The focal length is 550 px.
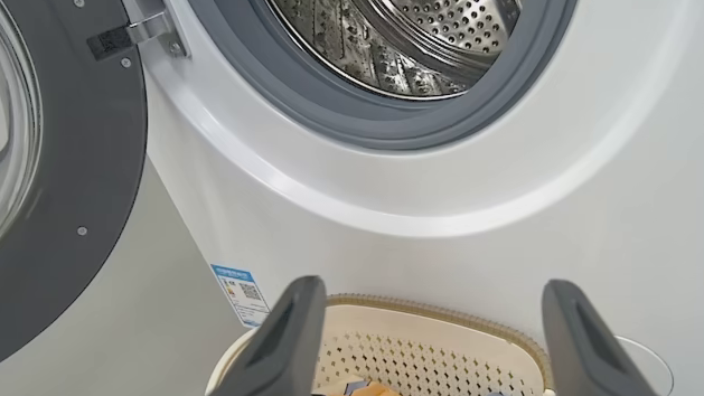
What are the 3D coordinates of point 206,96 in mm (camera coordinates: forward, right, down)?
(526, -133, -93)

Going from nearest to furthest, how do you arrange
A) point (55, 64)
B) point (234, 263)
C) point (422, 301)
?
point (55, 64)
point (422, 301)
point (234, 263)

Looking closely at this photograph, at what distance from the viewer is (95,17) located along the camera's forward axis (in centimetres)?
45.0

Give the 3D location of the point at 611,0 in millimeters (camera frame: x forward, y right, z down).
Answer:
(308, 150, -115)

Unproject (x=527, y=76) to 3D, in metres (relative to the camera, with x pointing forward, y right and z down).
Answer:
(0.363, 0.117, -0.082)

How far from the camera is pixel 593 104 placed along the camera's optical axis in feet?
1.147

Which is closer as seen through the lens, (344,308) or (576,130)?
(576,130)

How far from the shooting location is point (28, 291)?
470 mm

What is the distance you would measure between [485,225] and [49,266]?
0.355 m

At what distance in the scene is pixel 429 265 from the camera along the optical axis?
501mm

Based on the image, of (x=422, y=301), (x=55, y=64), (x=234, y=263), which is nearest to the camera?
(x=55, y=64)

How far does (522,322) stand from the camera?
48.1 centimetres

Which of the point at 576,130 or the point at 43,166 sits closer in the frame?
the point at 576,130

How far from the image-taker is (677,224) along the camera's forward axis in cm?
35.1

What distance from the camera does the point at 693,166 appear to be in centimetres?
32.2

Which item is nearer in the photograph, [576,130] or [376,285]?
[576,130]

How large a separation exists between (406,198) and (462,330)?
5.35 inches

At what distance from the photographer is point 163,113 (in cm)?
54.7

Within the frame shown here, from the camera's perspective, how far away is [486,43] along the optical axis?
0.711 m

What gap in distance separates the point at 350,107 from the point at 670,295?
0.972 feet

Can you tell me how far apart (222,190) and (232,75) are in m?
0.129

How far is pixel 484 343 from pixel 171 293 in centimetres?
53.7

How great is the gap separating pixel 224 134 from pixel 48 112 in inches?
5.76
